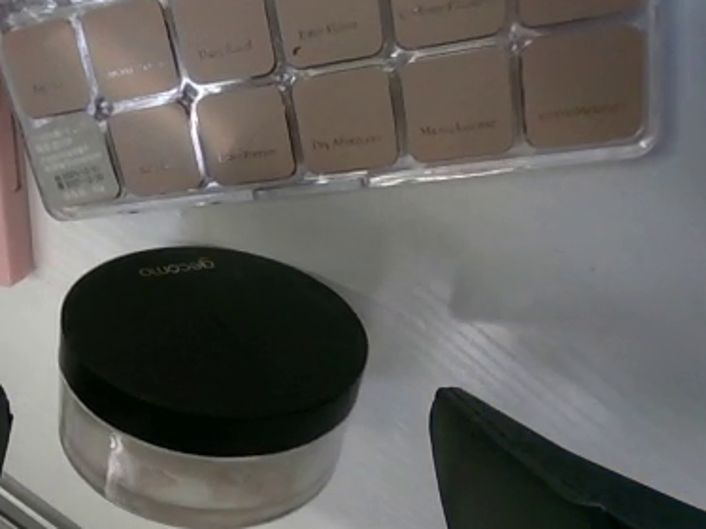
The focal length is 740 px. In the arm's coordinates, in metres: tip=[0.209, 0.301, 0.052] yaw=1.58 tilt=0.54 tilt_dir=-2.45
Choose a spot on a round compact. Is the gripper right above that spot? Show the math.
Round compact: at (214, 363)
Spot straight below the gripper: (216, 401)
Error right in the picture ≈ 0.002 m
Error up in the picture ≈ 0.013 m
Picture right, in the arm's axes = (cos(yaw), sin(yaw)) = (cos(1.58), sin(1.58)) = (-0.009, 1.000)
Picture up, in the arm's axes = (-sin(yaw), cos(yaw)) = (-1.000, -0.009)
Move = error right × picture right + error up × picture up = 0.002 × (-0.009, 1.000) + 0.013 × (-1.000, -0.009) = (-0.013, 0.002) m
Target = tip + move = (0.209, 0.301) + (-0.013, 0.002) = (0.196, 0.303) m
Length of the move = √((-0.013)² + 0.002²) = 0.013 m
Lined up (within 0.02 m)? 0.013 < 0.02, so yes
